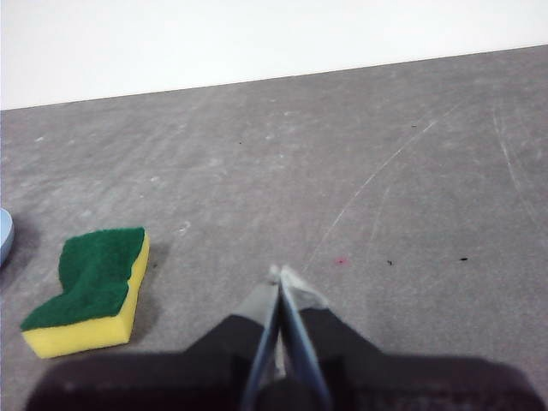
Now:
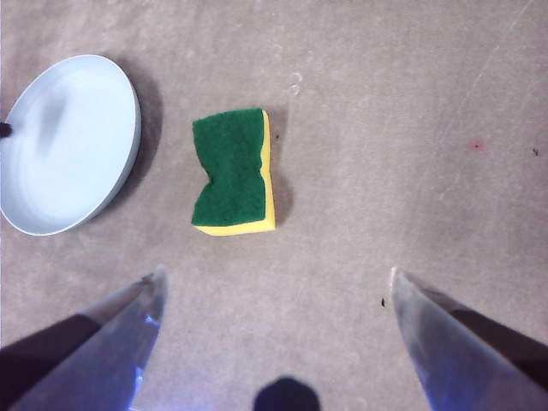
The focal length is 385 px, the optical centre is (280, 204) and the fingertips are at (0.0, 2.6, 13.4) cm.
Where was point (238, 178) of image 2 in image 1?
[98, 279]
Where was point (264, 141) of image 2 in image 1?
[139, 256]
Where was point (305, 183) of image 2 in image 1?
[175, 301]
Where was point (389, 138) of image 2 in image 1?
[264, 260]
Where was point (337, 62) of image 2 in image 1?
[223, 214]
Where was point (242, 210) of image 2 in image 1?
[93, 304]
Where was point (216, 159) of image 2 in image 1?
[79, 267]
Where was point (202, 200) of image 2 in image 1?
[45, 305]
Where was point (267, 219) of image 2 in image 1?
[121, 317]
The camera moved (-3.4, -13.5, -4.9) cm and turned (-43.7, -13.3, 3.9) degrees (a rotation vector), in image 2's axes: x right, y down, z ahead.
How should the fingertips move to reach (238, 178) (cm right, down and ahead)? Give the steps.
Match in image 1: (98, 279)
Lens distortion: small
Without the rotation = (98, 279) rotated by (43.7, 13.3, -3.9) degrees = (179, -26)
Parallax in y = -26 − 178 = -204 px
Pixels from centre = -26 − 204 = -230 px
Depth = (focal length × move down − pixels from centre × move ahead) / parallax = (385 × (-13.5) − (-230) × (-4.9)) / (-204) = (-5197.5 − 1127) / (-204) = -6324.5 / (-204) = 31.0 cm
Right of the camera = (x − centre x) × depth / focal length = (238 − 280) × 31.0 / 385 = -3.4 cm
Down from the camera = (y − centre y) × depth / focal length = (178 − 204) × 31.0 / 385 = -2.1 cm
Offset = (right, down, depth) − fingertips = (-3.4, -2.1, 31.0) − (0.0, 2.6, 13.4) = (-3.4, -4.7, 17.6) cm
Between the fingers? no
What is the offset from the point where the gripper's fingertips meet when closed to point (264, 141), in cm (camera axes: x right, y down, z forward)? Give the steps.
Match in image 1: (139, 256)
Lens distortion: small
Without the rotation = (139, 256) rotated by (43.7, 13.3, -3.9) degrees = (213, -61)
Parallax in y = -61 − 141 = -202 px
Pixels from centre = -61 − 204 = -265 px
Depth = (focal length × move down − pixels from centre × move ahead) / parallax = (385 × (-13.5) − (-265) × (-4.9)) / (-202) = (-5197.5 − 1298.5) / (-202) = -6496 / (-202) = 32.2 cm
Right of the camera = (x − centre x) × depth / focal length = (264 − 280) × 32.2 / 385 = -1.3 cm
Down from the camera = (y − centre y) × depth / focal length = (141 − 204) × 32.2 / 385 = -5.3 cm
Offset = (right, down, depth) − fingertips = (-1.3, -5.3, 32.2) − (0.0, 2.6, 13.4) = (-1.3, -7.9, 18.8) cm
Between the fingers? no
